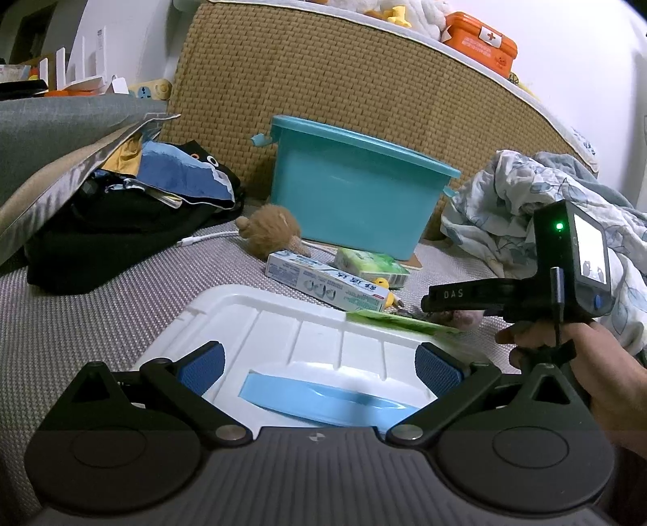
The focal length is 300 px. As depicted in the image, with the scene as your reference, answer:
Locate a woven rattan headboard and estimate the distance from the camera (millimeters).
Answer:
(364, 93), 519 millimeters

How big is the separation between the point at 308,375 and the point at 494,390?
12.6 cm

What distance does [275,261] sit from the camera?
0.981ft

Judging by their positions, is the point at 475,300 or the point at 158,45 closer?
the point at 475,300

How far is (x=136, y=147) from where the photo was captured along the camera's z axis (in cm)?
31.6

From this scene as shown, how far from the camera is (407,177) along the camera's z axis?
367mm

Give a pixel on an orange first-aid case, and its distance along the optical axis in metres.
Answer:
[481,41], 0.490 metres

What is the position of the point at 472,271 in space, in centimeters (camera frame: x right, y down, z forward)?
(25.8, 0.1, 46.8)

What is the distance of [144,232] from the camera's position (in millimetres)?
279

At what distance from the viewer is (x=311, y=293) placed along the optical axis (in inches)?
11.42

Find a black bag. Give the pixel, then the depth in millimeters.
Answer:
(105, 239), 216 millimeters

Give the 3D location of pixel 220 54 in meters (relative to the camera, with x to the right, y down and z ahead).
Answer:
(-0.195, -0.427, 0.461)

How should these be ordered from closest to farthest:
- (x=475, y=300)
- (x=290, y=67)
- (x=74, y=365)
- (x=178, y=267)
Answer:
(x=74, y=365), (x=475, y=300), (x=178, y=267), (x=290, y=67)

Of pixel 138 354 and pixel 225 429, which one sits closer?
pixel 225 429

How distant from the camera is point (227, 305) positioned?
0.224 m

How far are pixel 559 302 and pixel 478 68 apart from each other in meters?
0.627

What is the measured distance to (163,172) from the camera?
0.346m

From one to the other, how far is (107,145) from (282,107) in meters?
0.340

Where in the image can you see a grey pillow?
[53, 134]

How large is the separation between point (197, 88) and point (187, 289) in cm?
46.3

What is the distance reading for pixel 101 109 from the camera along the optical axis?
0.284m
